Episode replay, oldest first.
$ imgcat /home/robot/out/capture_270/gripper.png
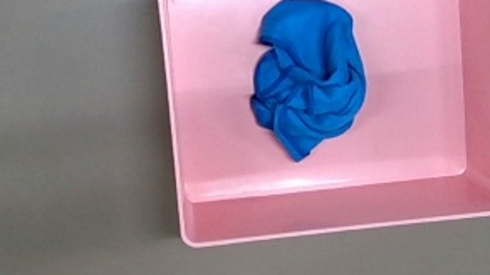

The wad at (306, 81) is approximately 10.8 centimetres in width.
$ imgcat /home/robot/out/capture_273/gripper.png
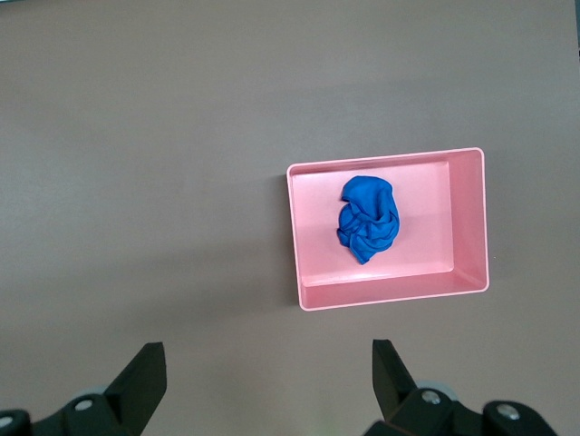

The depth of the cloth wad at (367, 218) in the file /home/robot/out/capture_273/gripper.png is 62.6 centimetres.
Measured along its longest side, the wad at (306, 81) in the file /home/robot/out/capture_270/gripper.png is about 15.8 centimetres.
